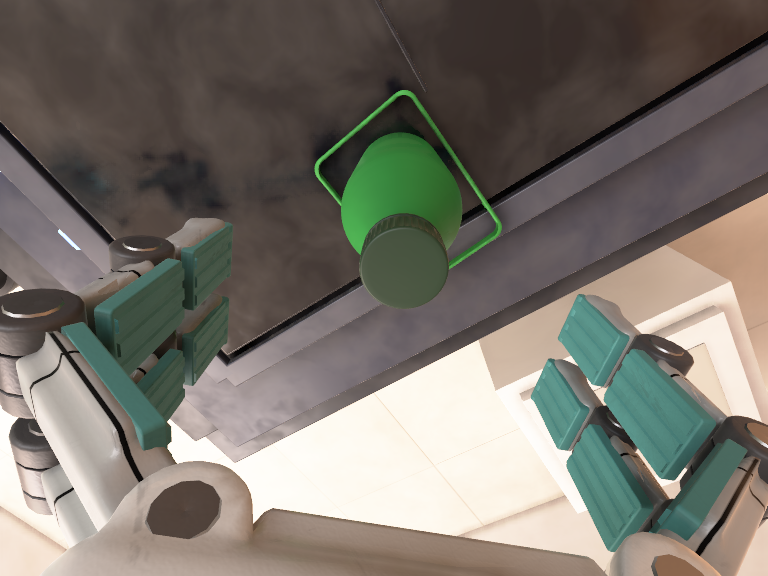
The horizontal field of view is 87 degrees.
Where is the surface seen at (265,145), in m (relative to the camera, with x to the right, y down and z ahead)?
(-0.087, -0.105, 0.298)

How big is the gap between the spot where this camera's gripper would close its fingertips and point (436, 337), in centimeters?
25.6

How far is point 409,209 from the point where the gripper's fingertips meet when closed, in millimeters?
47

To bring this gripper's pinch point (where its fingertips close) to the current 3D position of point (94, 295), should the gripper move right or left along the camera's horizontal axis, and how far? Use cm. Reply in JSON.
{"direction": "left", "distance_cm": 6.5}

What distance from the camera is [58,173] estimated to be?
31.0 cm

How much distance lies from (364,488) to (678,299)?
54.81 inches

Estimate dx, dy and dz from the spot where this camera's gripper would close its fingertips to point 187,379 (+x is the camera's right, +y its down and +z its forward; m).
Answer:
(-0.066, 0.018, -0.021)

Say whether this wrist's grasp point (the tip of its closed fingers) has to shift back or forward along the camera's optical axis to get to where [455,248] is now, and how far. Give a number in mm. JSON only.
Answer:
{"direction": "forward", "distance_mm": 181}

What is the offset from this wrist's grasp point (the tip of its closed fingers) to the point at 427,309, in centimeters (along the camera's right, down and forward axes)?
(3.7, 1.0, 23.5)

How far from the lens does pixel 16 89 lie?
0.285m

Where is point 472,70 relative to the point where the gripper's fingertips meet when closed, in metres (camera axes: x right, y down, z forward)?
(0.055, -0.158, 0.125)

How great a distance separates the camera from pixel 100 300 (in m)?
0.086

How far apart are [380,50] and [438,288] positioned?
20.3cm

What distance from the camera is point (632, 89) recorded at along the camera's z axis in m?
0.276

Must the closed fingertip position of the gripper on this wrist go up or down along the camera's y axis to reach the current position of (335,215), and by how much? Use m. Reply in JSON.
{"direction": "up", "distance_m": 0.068}

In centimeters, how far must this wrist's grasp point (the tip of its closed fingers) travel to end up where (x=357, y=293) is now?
20.3

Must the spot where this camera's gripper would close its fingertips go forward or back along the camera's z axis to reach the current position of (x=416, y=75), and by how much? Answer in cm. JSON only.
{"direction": "forward", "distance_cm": 12.6}

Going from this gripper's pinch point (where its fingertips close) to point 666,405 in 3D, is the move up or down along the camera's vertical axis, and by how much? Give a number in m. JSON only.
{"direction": "down", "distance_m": 0.017}

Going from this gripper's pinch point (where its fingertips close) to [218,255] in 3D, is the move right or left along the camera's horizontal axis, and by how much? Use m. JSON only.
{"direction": "left", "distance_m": 0.056}

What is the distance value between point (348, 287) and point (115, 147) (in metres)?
0.210
